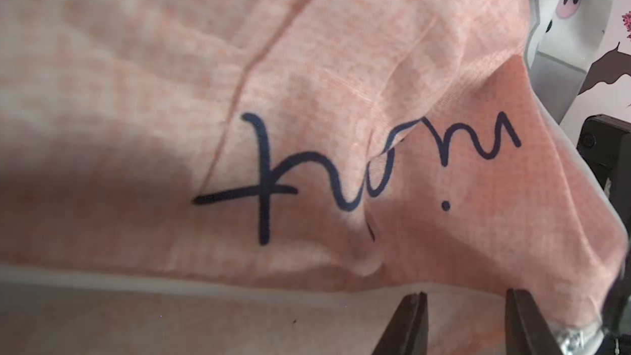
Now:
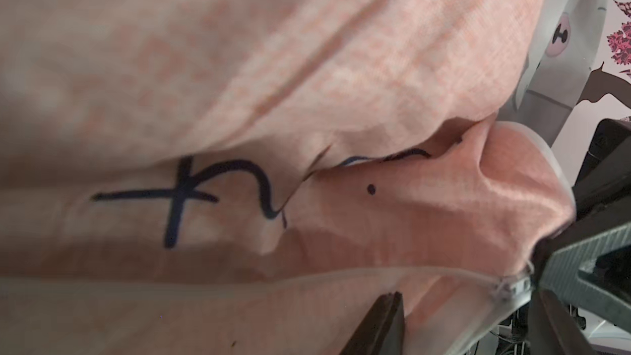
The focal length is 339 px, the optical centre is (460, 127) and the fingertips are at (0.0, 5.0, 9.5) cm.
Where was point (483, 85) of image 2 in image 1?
[489, 16]
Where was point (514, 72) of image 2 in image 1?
[519, 9]
